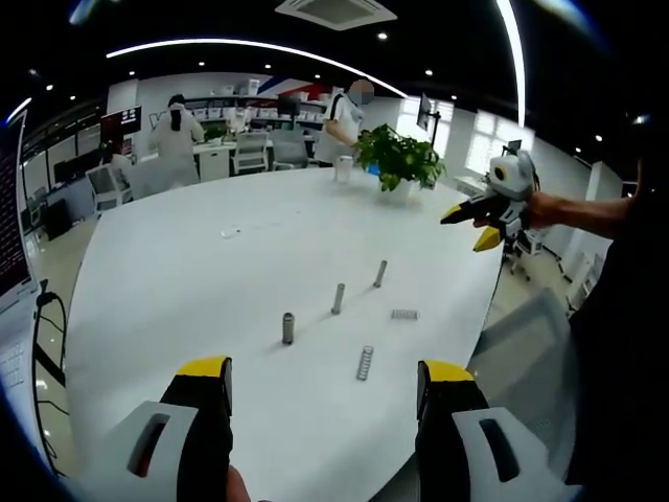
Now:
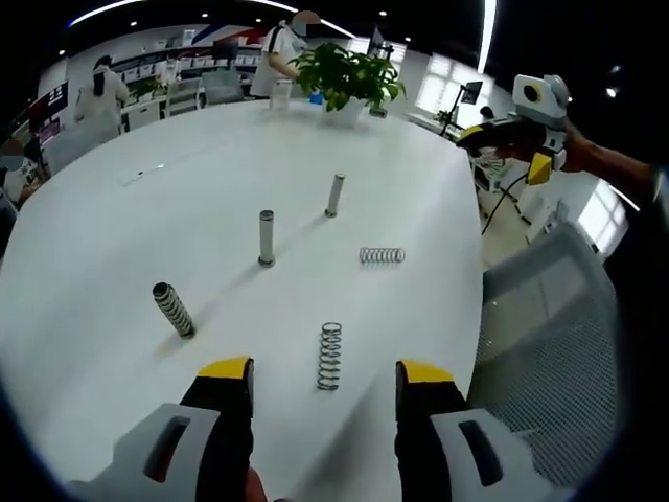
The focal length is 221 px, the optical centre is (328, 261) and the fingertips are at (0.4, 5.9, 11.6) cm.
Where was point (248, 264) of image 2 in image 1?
[324, 311]
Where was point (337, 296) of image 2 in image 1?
[374, 335]
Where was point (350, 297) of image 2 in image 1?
[381, 337]
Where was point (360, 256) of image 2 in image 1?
[391, 314]
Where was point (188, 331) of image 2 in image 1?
[289, 341]
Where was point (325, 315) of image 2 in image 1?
[366, 344]
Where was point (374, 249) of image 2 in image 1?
[401, 310]
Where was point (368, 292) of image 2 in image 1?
[393, 336]
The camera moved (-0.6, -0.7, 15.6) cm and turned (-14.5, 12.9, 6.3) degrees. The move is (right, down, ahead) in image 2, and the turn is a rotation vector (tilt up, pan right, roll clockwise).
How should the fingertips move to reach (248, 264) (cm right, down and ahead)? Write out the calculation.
Match in image 1: (324, 311)
Lens distortion: too large to triangulate
Depth ≈ 20.2 cm
Right of the camera ≈ -7.7 cm
Down from the camera ≈ 0.3 cm
From the fingertips = (right, down, depth) - fingertips = (-7.7, 0.3, 20.2) - (0.4, 5.9, 11.6) = (-8.1, -5.6, 8.6) cm
If I closed now, would that point be between the fingertips? no
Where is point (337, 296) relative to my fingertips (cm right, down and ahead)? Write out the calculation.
Match in image 1: (374, 335)
Lens distortion: too large to triangulate
Depth ≈ 19.8 cm
Right of the camera = (x - centre x) × depth / focal length = (337 - 328) × 19.8 / 221 = 0.8 cm
Down from the camera = (y - centre y) × depth / focal length = (296 - 261) × 19.8 / 221 = 3.1 cm
From the fingertips = (right, down, depth) - fingertips = (0.8, 3.1, 19.8) - (0.4, 5.9, 11.6) = (0.4, -2.8, 8.2) cm
If I closed now, would that point be between the fingertips? no
